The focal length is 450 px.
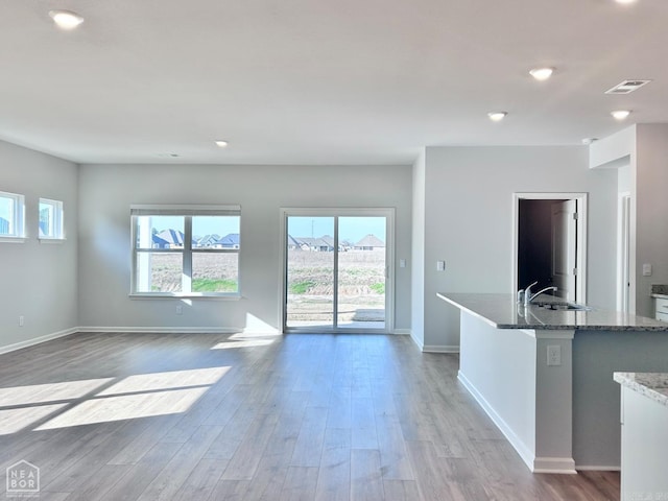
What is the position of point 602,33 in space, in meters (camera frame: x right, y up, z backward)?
(1.59, 1.28, -2.66)

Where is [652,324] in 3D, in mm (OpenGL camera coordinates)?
(1872, -432, -2641)

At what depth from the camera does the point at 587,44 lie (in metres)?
2.80

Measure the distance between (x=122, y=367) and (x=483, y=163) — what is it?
191 inches

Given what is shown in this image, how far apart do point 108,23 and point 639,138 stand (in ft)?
16.0

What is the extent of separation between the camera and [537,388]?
265 centimetres

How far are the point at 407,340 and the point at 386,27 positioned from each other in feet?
15.3

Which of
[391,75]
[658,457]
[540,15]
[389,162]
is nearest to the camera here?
[658,457]

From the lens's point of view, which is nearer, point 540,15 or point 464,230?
point 540,15

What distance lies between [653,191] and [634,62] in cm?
199

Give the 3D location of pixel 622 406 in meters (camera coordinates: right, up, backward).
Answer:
(0.93, -0.50, -1.44)

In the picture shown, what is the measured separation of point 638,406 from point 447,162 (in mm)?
4622

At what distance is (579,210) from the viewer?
5.59 m

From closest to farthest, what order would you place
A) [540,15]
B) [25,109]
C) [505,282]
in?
1. [540,15]
2. [25,109]
3. [505,282]

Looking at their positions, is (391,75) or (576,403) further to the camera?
(391,75)

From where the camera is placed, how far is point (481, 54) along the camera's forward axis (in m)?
2.95

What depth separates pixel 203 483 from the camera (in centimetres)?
246

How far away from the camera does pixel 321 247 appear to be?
7.02m

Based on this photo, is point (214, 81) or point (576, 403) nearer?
point (576, 403)

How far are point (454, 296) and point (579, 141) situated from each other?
2764mm

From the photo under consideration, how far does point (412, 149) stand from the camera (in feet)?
19.2

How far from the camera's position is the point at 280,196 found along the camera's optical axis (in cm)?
698

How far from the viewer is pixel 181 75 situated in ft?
11.1
